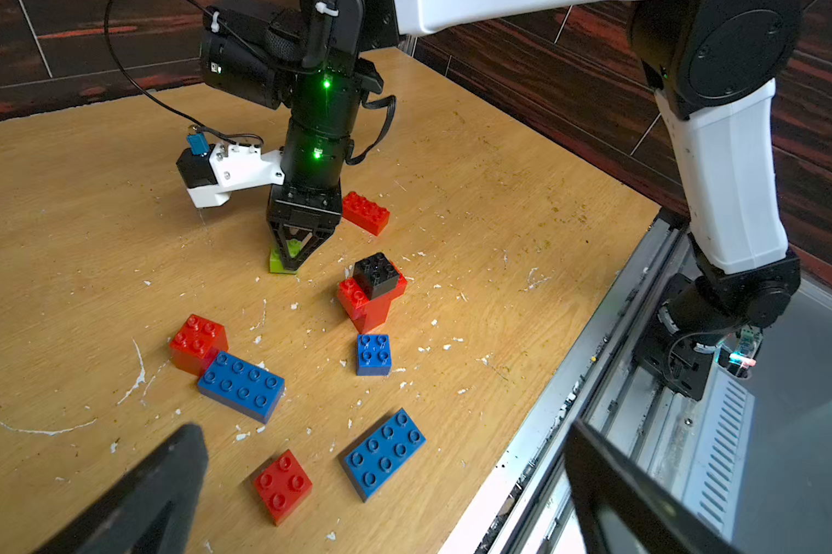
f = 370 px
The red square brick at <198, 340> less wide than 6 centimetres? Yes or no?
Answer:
Yes.
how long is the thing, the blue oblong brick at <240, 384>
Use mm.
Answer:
close to 66 millimetres
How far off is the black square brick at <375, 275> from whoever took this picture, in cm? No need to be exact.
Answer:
34 centimetres.
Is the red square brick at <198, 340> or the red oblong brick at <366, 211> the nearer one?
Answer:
The red square brick is closest.
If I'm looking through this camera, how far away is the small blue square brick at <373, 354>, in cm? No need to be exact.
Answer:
35 centimetres.
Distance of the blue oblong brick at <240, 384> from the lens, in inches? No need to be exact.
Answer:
12 inches.
